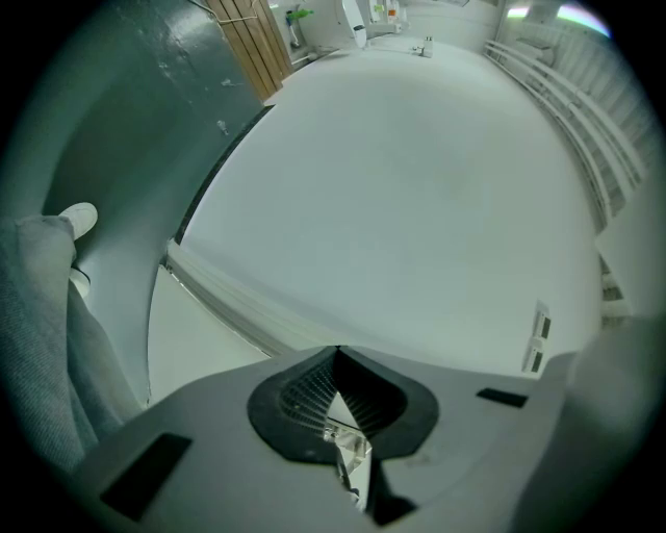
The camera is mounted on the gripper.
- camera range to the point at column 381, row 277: 14.4in.
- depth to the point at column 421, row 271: 13.8in.
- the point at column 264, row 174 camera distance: 19.5in.
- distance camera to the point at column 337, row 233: 15.9in.
